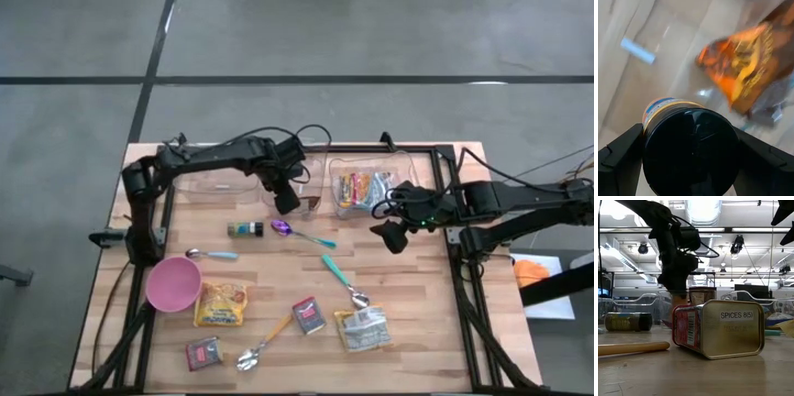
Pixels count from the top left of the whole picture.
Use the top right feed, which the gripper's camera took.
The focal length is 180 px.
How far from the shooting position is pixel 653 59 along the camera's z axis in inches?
7.21

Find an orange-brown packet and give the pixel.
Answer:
[753,60]

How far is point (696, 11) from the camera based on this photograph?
0.627 feet

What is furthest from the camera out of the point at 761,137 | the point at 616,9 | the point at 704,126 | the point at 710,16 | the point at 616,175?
the point at 761,137

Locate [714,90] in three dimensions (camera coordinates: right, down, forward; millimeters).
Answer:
(20, -8, 201)

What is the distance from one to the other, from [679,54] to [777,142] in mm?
154

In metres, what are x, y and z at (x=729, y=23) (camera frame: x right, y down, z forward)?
(0.035, -0.081, 0.200)

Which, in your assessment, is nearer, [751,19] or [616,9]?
[616,9]

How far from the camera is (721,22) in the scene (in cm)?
19.8

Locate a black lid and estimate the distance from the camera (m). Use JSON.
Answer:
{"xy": [689, 150], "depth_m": 0.078}

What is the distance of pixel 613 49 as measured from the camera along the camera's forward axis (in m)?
0.174

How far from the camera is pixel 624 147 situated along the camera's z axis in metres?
0.069

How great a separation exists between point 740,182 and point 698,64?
0.131 meters

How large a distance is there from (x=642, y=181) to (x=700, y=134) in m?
0.150

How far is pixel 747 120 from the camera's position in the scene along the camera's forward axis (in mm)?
210

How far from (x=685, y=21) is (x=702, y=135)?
14.9 cm

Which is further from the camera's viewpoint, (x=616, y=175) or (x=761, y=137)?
(x=761, y=137)

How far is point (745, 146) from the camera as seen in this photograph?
81 mm

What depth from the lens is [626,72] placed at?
0.586 feet
